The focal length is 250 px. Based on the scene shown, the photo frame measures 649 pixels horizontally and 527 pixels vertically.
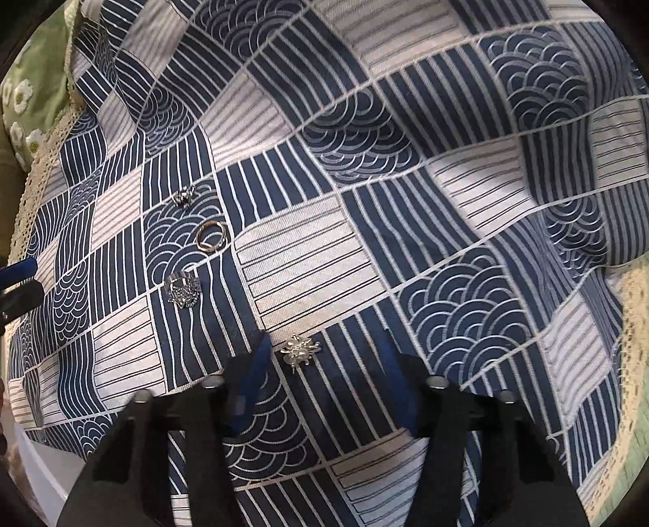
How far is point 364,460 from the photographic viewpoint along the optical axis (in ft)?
0.35

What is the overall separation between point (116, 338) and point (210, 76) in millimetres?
226

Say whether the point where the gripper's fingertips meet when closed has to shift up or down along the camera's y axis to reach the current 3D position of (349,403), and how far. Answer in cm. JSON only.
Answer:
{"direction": "down", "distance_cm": 3.5}

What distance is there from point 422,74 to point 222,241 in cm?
17.0

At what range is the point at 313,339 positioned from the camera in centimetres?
13.3

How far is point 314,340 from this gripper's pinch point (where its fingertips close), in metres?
0.007

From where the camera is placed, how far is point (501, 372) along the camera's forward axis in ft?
0.38

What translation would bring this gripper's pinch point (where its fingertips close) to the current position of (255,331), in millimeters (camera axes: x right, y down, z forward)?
(-39, -1, 6)

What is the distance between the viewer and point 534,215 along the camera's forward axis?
139 millimetres

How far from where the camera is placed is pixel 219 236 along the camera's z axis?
15.7cm

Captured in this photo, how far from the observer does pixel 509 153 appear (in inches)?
4.97

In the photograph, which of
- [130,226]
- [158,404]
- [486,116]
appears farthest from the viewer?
[130,226]

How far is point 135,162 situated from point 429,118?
28.1cm

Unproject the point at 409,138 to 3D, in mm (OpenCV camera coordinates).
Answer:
(61, -94, 152)

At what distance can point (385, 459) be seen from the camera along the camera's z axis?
0.351 feet

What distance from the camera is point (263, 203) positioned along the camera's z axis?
0.532ft

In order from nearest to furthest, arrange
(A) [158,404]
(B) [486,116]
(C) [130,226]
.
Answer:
(A) [158,404]
(B) [486,116]
(C) [130,226]

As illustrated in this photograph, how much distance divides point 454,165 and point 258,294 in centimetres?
16.4

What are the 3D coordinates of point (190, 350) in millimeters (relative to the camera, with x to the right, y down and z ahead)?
(-81, 49, 131)

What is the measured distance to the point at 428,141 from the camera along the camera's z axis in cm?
14.8

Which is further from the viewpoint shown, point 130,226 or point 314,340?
point 130,226

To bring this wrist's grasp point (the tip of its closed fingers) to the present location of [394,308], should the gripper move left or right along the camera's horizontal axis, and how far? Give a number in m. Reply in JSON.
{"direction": "right", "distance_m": 0.039}

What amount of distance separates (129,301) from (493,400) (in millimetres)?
218

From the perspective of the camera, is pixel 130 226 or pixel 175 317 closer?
pixel 175 317

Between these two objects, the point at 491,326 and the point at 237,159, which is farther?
the point at 237,159

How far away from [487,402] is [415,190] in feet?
0.46

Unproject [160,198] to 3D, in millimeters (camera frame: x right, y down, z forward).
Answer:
(-138, -61, 174)
